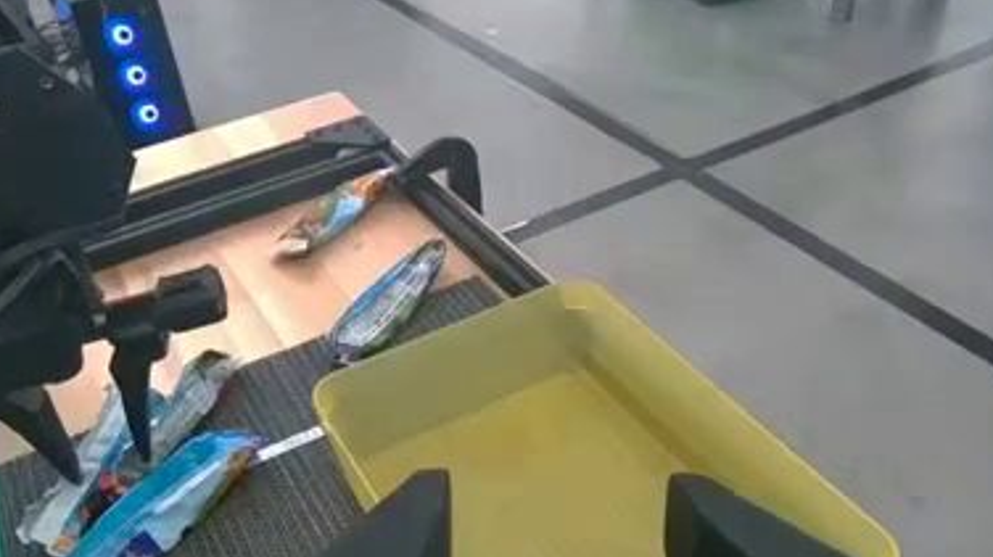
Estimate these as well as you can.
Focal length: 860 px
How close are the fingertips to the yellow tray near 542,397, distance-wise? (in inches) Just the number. 17.0
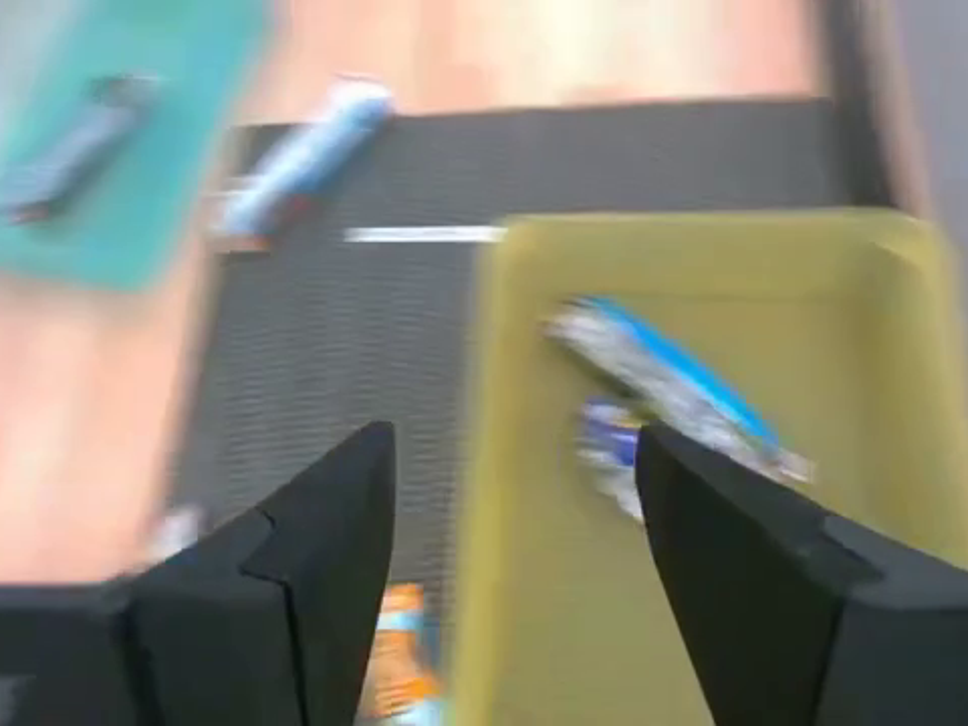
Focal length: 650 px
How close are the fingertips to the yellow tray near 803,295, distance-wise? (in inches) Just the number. 9.9
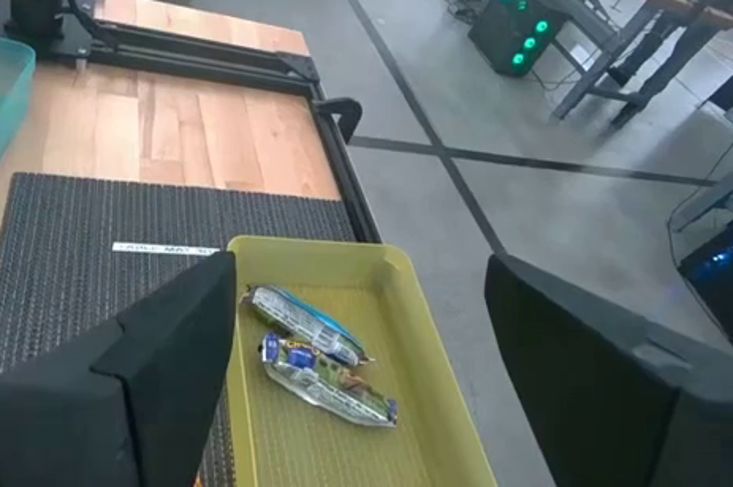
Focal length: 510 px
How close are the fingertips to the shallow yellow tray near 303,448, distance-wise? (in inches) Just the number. 14.0
